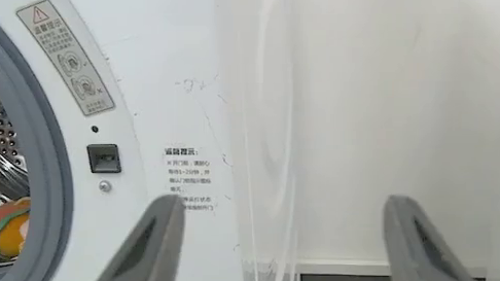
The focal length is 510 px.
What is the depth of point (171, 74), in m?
0.32
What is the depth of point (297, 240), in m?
0.98
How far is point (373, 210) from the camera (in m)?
0.92
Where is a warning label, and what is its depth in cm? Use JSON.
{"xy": [41, 18], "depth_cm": 33.8}
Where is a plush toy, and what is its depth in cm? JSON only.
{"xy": [9, 220], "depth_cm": 62.4}
